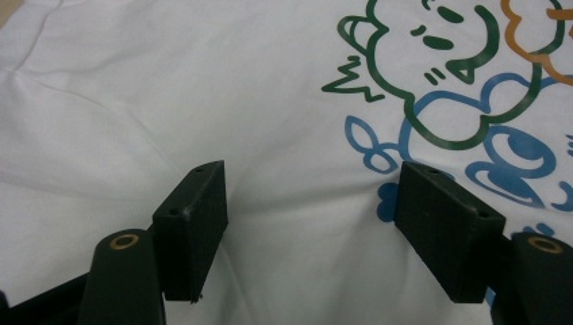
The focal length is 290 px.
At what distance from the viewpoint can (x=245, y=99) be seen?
125 mm

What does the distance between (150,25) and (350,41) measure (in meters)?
0.096

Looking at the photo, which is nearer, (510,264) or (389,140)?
(510,264)

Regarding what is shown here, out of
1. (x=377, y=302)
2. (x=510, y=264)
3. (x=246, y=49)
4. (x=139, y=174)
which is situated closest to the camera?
(x=510, y=264)

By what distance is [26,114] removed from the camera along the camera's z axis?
0.124m

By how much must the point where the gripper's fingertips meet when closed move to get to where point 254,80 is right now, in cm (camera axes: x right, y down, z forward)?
(-2.4, -4.3, 1.5)

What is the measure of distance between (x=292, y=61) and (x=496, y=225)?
0.100 m

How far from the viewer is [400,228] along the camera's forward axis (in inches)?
3.54

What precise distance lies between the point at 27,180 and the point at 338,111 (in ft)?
0.407

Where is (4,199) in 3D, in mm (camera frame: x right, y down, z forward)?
(-107, 14, 110)

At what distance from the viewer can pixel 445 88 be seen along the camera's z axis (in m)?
0.125

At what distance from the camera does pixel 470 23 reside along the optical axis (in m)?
0.137

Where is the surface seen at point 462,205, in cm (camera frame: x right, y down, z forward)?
(4.0, 1.0, 6.6)

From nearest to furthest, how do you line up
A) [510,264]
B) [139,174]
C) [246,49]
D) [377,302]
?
[510,264] < [377,302] < [139,174] < [246,49]

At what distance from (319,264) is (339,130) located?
4.6 centimetres

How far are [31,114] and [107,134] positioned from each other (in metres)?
0.036

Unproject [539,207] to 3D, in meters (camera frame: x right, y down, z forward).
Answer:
(0.086, 0.015, 0.099)

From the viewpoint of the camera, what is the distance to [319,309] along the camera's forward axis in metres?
0.085

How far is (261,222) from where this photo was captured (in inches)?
3.71

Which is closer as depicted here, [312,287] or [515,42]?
[312,287]

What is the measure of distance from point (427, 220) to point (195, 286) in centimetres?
6.1

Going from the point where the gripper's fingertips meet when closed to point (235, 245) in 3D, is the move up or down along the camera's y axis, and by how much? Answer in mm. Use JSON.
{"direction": "down", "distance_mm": 19}

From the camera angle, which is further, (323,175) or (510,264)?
(323,175)

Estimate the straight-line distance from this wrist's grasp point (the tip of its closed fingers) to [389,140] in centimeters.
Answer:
3.6

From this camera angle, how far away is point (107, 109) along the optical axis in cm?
12.4

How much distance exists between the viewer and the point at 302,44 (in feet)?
0.444

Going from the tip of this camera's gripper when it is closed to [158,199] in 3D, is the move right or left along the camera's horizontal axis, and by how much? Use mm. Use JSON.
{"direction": "left", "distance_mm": 55}
